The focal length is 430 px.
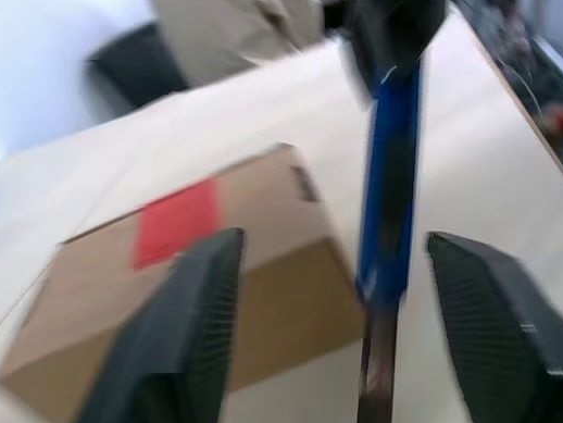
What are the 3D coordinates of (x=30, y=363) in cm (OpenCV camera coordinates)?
(-10.3, 6.3, 18.1)

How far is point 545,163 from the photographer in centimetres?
27.8

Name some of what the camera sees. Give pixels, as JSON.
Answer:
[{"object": "cutter", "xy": [390, 172]}]

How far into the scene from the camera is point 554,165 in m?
0.273

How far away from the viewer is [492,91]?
0.380 metres

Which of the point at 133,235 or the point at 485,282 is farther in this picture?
the point at 133,235

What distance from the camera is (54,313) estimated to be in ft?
0.660

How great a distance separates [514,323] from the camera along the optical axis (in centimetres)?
6.3

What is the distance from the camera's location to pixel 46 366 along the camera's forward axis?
0.183 metres

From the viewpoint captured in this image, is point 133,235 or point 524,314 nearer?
point 524,314

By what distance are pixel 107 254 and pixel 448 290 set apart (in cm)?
18.3

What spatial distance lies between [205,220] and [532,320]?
6.56 inches

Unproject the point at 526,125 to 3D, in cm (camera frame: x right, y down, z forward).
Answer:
(19.0, -6.7, 32.1)

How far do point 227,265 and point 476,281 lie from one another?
46mm

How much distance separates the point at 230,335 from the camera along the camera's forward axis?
8.3cm

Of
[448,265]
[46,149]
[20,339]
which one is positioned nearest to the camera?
[448,265]

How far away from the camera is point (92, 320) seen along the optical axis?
0.604 feet

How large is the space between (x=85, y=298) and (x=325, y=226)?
0.119 m
